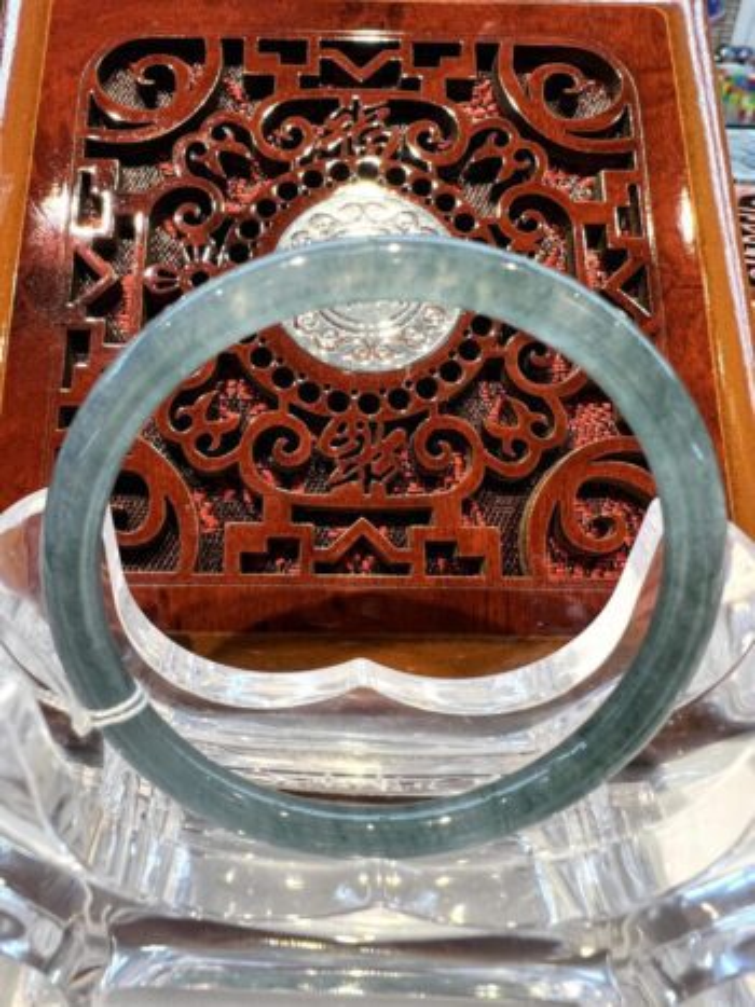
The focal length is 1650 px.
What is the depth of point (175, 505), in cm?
23.7
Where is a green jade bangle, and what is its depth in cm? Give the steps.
Position in the image: (426, 283)
Opposite edges: (44, 561), (723, 509)
Size in the image = √((723 - 44)² + (561 - 509)²) = 681 px
True size ≈ 7.1 cm
Distance from the camera = focal length × true size / size in the image = 1650 × 7.1 / 681 = 17.2 cm
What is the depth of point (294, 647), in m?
0.230
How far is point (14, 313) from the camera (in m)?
0.241
